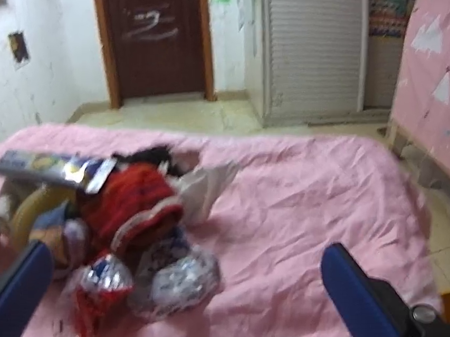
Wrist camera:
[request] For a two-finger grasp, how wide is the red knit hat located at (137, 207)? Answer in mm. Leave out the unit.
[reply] 71
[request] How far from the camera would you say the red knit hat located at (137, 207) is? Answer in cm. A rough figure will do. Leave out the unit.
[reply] 23
